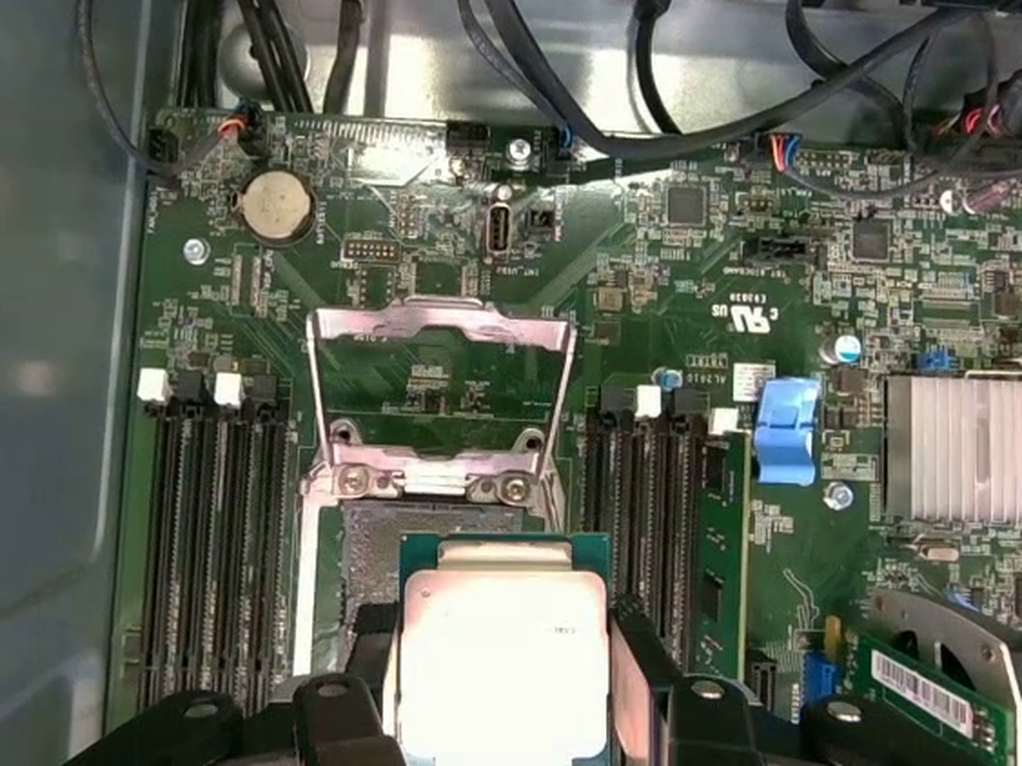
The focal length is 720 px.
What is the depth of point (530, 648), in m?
0.14
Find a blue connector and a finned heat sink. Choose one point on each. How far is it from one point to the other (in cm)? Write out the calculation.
Blue connector: pixel (786, 429), depth ≈ 21.1 cm
Finned heat sink: pixel (964, 449), depth ≈ 20.3 cm
Gap in the image plane ≈ 4.8 cm
Depth gap = 21.1 − 20.3 = 0.8 cm
Straight-line distance = √(gap in the image plane² + depth gap²) = √(4.8² + 0.8²) = 4.9 cm
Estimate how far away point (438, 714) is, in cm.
14.6
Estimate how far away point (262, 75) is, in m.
0.23
